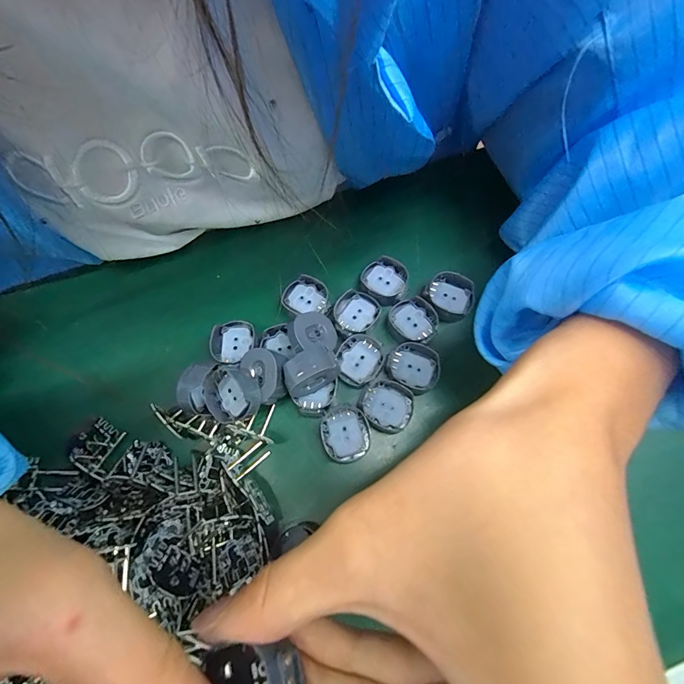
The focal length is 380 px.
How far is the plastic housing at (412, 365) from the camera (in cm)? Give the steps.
Opposite edges: (385, 367), (440, 367)
Actual size ≈ 3.0 cm
Size in pixels = 440 - 385 = 55 px
Distance = focal length * actual size / size in pixels = 380 * 3.0 / 55 = 20.7 cm
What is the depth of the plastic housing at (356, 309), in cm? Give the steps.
Opposite edges: (332, 311), (380, 311)
Actual size ≈ 2.8 cm
Size in pixels = 380 - 332 = 48 px
Distance = focal length * actual size / size in pixels = 380 * 2.8 / 48 = 22.2 cm
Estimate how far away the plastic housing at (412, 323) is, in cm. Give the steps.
Opposite edges: (386, 320), (438, 320)
Actual size ≈ 3.0 cm
Size in pixels = 438 - 386 = 52 px
Distance = focal length * actual size / size in pixels = 380 * 3.0 / 52 = 21.9 cm
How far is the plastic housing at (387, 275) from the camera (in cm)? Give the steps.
Opposite edges: (359, 278), (408, 278)
Actual size ≈ 2.9 cm
Size in pixels = 408 - 359 = 49 px
Distance = focal length * actual size / size in pixels = 380 * 2.9 / 49 = 22.5 cm
